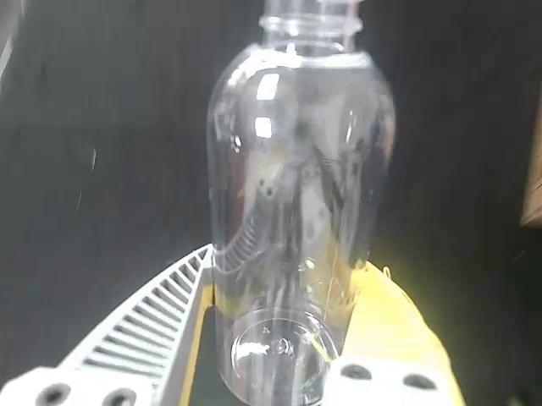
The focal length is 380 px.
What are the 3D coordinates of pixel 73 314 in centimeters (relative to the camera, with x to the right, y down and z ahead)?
(-17.1, 10.6, 35.2)

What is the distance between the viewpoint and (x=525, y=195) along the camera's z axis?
25.5 cm

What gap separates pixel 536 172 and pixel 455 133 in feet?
0.188

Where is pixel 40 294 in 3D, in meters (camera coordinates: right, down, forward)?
(-0.210, 0.092, 0.368)

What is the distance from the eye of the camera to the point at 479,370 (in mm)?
237

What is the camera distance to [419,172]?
283 millimetres

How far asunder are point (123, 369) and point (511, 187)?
0.269m

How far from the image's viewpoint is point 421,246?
10.59 inches

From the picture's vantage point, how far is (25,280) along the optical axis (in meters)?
0.375

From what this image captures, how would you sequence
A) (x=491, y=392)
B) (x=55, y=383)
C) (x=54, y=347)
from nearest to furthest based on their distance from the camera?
(x=55, y=383) < (x=491, y=392) < (x=54, y=347)

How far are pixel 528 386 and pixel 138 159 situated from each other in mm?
336

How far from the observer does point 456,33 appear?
0.993 feet

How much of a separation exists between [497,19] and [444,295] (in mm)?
214

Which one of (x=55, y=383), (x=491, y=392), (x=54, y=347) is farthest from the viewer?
(x=54, y=347)

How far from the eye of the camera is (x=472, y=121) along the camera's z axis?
28.0cm

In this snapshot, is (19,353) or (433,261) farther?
(19,353)

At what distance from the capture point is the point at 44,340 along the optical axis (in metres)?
0.356

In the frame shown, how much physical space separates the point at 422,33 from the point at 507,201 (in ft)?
0.492

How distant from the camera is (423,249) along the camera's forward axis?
26.8 cm

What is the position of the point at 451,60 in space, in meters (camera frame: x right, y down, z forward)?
(0.147, -0.106, 0.298)

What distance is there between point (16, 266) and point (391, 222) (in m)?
0.352

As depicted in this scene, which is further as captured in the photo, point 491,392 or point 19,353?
point 19,353

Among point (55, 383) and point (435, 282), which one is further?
point (435, 282)
